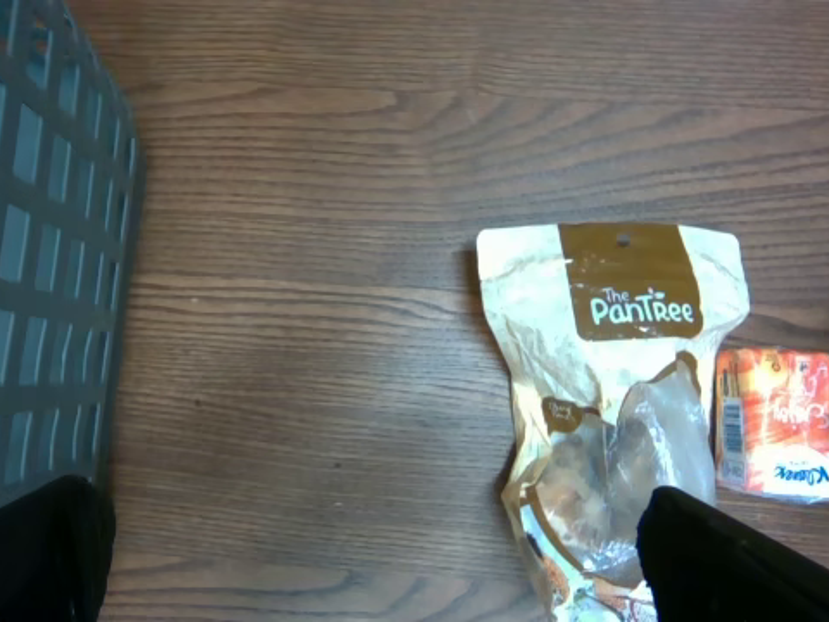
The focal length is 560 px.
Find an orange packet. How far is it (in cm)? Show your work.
Location: (779, 420)
Edges: (780, 351), (780, 496)
Size in the image = 496 - 351 = 145 px
Physical size ≈ 7.5 cm
Depth = focal length * physical size / size in the image = 560 * 7.5 / 145 = 29.0 cm
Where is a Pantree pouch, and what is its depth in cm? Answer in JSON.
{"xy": [615, 299], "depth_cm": 28.1}
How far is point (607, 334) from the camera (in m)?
0.275
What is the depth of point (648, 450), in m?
0.275
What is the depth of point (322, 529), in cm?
31.7
